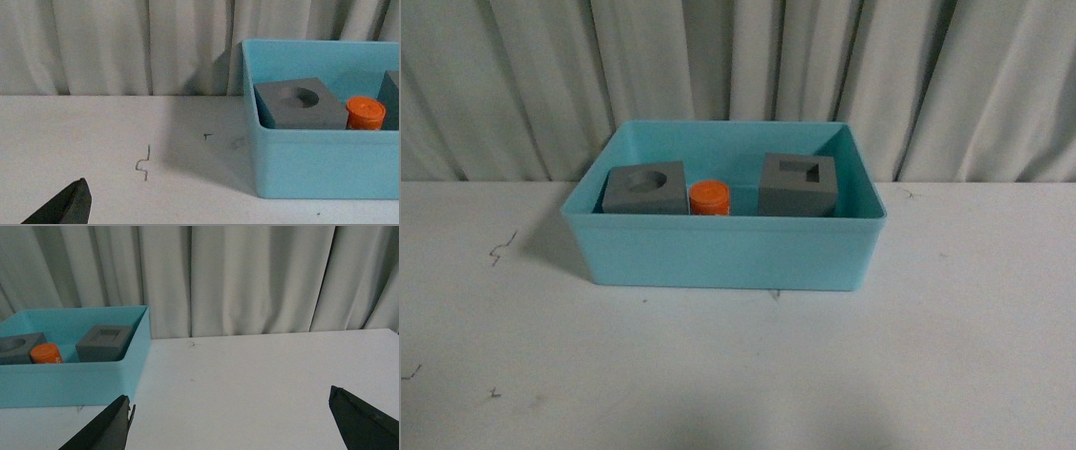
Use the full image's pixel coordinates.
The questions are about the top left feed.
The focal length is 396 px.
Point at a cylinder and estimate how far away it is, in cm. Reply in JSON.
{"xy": [364, 112], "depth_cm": 44.7}
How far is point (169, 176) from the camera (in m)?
0.487
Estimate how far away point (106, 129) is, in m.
0.566
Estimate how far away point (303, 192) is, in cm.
44.3
